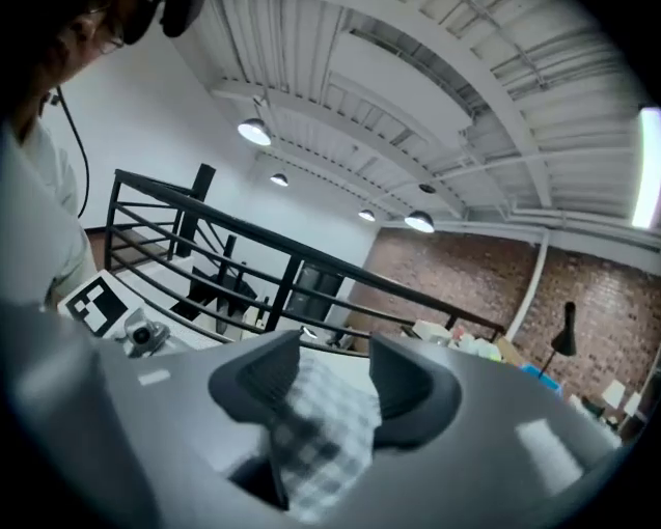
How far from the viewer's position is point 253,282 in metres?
5.732

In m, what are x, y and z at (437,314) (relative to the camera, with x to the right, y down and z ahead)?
(2.199, 1.062, 2.793)

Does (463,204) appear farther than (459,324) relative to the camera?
Yes

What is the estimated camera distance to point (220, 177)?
3.659 metres

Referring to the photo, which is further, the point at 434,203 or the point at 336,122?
the point at 434,203

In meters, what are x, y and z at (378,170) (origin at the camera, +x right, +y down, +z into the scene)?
(1.152, -2.266, 3.329)

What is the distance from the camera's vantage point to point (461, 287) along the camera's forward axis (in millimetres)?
2476

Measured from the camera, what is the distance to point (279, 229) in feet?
18.696

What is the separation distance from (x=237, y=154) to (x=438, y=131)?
5243 mm

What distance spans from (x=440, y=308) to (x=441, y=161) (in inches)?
96.10

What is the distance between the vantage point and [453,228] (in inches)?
117.09

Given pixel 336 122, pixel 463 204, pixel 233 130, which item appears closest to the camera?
pixel 336 122

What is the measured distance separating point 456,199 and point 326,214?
4.325m

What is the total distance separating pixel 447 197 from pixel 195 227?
14.716 feet

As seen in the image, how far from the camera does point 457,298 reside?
8.193ft

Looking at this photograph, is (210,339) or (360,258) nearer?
(210,339)

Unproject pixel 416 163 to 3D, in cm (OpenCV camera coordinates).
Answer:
(156.1, -182.4, 229.9)

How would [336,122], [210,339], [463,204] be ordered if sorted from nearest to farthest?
[210,339]
[336,122]
[463,204]

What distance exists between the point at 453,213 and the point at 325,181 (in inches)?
177.71

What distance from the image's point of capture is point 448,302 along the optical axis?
2643 millimetres

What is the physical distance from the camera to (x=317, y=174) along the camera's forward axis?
5.366m

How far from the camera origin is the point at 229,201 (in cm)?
458.0

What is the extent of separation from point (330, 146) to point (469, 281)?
414.0 cm
